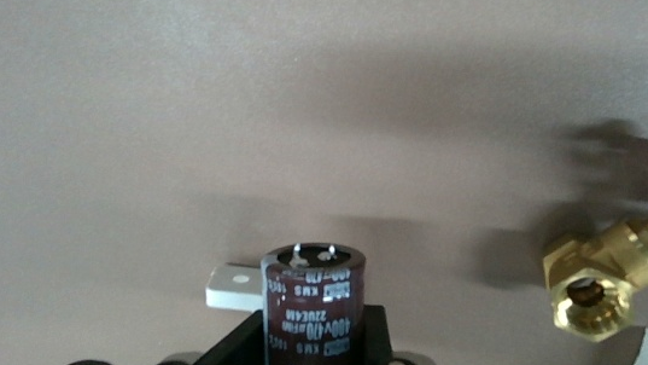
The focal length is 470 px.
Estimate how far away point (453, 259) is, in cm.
18.7
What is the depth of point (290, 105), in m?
0.180
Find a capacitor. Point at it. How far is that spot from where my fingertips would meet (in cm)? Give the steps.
Where the fingertips would meet: pixel (314, 347), depth ≈ 16.4 cm
Capacitor: pixel (311, 281), depth ≈ 12.2 cm
Forward = object depth - fingertip depth = 12.2 - 16.4 = -4.2 cm
Right of the fingertips ≈ 0.2 cm
Down from the fingertips ≈ -3.4 cm
Straight-line distance = √(forward² + right² + down²) = √((-4.2)² + 0.2² + (-3.4)²) = 5.4 cm
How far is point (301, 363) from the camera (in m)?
0.125
